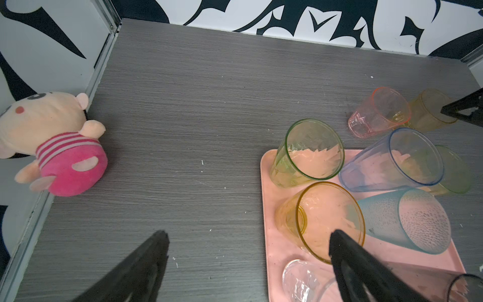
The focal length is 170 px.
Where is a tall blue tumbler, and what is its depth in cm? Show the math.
Position in the image: (391, 159)
Opposite edges: (387, 135), (392, 189)
Apparent size = sqrt((392 - 387)**2 + (189 - 135)**2) = 54 px
True size ~ 8.0 cm
Distance = focal length * true size / apparent size = 170 * 8.0 / 54 = 25.2 cm
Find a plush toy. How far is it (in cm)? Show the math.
Position in the image: (66, 155)
Opposite edges: (53, 92), (53, 194)
Apparent size = 194 - 92 = 102 px
True size ~ 16.1 cm
Distance = focal length * true size / apparent size = 170 * 16.1 / 102 = 26.8 cm
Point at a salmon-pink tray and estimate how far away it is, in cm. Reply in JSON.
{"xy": [282, 251], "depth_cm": 29.9}
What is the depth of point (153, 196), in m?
0.311
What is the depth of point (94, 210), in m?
0.292
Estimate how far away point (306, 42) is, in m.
0.531
